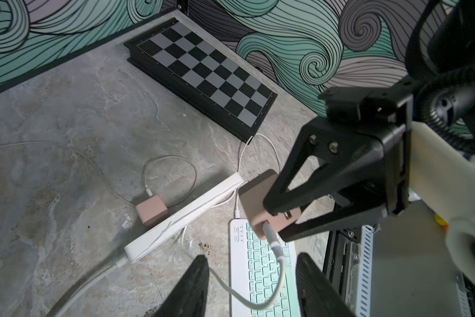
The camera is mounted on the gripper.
Would you agree or disagree that, from the camera's view, the white power strip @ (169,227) is not on the gripper's right?
Agree
Which of the gripper's sides, right or left, faces the white power strip from the wrist camera's view?
Left
